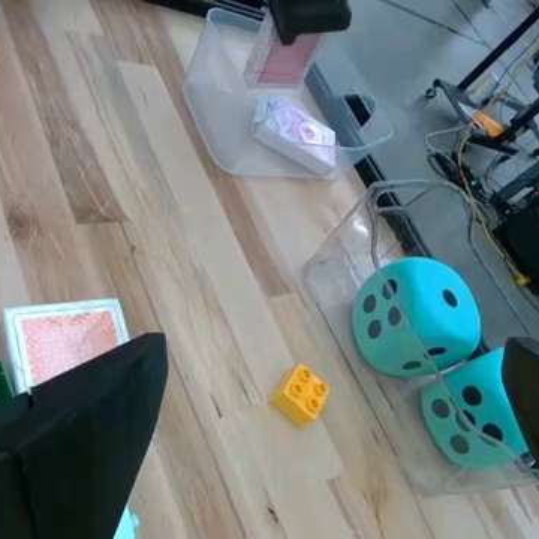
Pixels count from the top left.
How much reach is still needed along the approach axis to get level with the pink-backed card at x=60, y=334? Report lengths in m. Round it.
0.16 m
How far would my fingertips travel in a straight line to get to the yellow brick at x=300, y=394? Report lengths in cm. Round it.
25 cm
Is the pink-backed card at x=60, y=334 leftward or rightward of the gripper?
Left
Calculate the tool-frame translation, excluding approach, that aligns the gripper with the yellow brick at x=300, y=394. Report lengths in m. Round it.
0.01 m to the left, 0.15 m down
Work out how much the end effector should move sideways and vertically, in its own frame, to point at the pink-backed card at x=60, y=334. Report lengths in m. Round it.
0.15 m to the left, 0.08 m down
